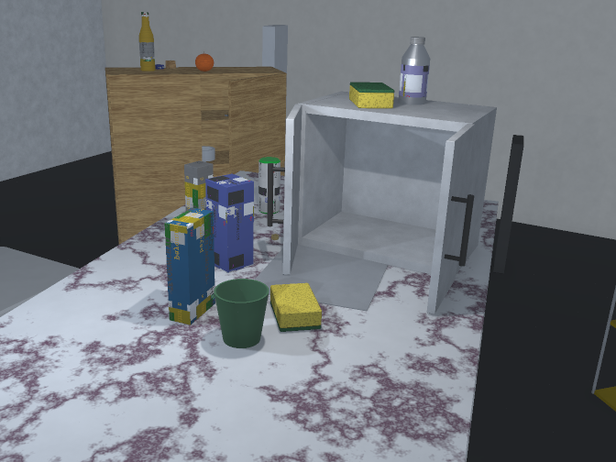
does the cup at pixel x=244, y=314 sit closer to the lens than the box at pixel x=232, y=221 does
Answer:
yes
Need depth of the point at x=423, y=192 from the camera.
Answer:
1.43 m
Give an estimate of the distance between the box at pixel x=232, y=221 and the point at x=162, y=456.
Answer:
0.54 m
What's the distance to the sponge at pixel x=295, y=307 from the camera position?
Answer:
1.03 m
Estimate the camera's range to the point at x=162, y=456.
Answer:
0.74 m
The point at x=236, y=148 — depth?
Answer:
2.53 m
